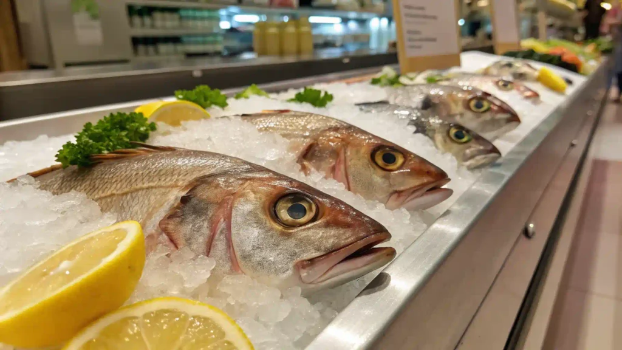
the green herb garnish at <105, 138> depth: 33.0 centimetres
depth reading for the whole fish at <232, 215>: 23.4 centimetres
